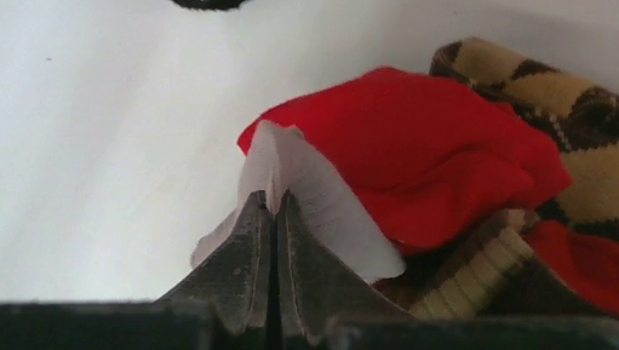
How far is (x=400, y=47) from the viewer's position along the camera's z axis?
351 millimetres

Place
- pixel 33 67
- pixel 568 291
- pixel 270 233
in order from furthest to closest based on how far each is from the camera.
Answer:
pixel 33 67 → pixel 568 291 → pixel 270 233

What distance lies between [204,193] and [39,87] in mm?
190

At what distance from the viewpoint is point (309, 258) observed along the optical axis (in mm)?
97

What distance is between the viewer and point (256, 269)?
3.60 inches

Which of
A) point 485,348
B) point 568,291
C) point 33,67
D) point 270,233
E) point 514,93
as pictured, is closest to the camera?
point 485,348

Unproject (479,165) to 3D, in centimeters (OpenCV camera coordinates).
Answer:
(5.7, -0.3, 17.9)

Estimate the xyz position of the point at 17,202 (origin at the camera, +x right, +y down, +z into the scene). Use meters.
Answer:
(-0.235, 0.023, 0.408)

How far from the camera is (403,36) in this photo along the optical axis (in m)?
0.351

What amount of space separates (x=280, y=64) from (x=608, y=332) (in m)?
0.352

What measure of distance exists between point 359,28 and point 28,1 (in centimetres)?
31.2

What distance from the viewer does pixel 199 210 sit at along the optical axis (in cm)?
36.4

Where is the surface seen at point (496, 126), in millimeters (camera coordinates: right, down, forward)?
(64, -17, 184)

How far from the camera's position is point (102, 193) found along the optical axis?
38.9cm

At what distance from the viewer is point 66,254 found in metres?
0.385

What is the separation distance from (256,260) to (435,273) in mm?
97

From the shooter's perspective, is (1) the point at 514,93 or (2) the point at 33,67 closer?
(1) the point at 514,93

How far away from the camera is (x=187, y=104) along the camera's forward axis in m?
0.387

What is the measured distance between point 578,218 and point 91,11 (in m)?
0.400

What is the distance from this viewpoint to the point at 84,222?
0.388m

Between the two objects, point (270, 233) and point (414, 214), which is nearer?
point (270, 233)

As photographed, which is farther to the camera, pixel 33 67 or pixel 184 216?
pixel 33 67

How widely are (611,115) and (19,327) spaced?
8.95 inches
